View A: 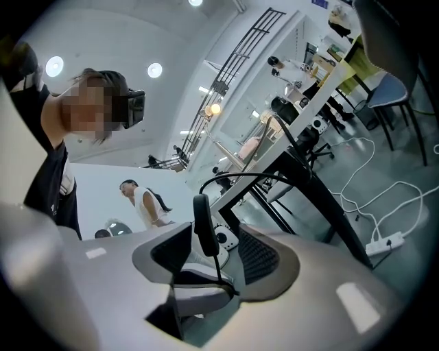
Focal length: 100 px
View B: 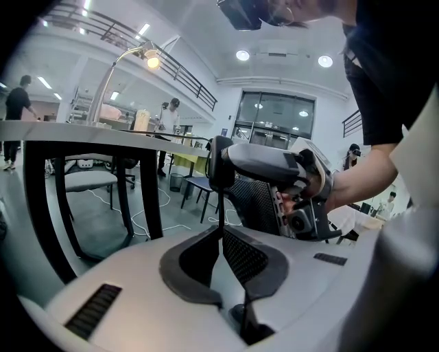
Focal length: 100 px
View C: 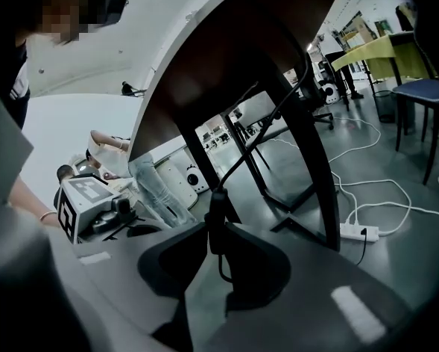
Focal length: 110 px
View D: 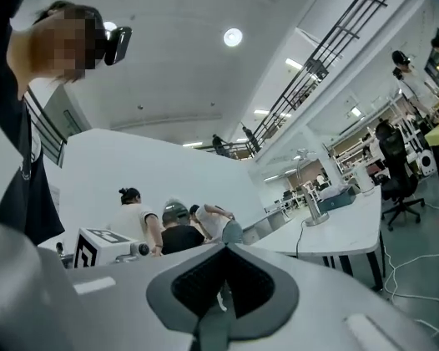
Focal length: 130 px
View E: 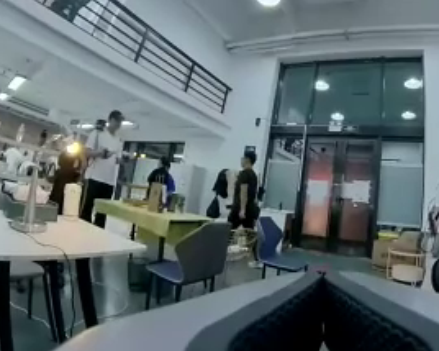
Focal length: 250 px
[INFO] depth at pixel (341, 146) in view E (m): 4.42
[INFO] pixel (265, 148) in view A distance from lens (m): 0.56
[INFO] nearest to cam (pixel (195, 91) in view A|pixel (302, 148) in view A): pixel (302, 148) in view A
